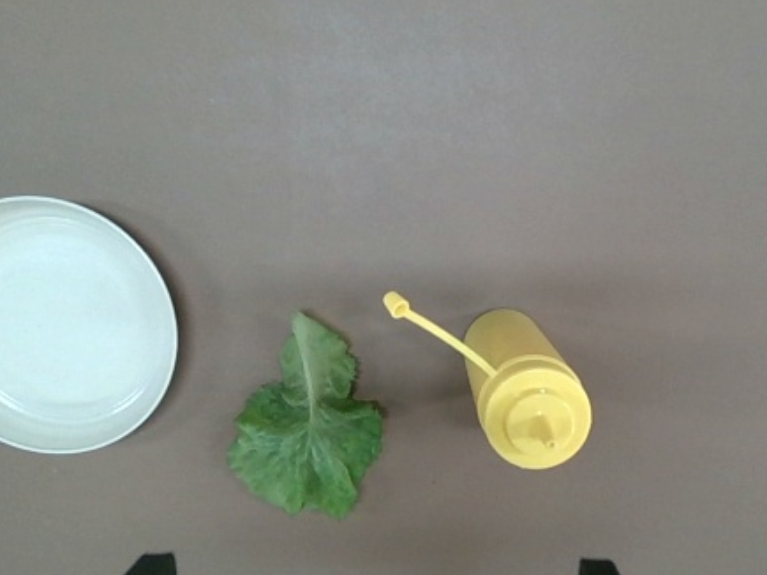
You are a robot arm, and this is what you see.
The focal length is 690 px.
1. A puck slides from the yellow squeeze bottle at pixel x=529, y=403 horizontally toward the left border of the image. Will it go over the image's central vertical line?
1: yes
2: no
1
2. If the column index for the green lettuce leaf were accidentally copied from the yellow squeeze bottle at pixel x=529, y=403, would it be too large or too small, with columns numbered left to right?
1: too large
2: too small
1
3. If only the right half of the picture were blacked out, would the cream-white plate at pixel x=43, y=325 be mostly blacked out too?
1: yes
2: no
2
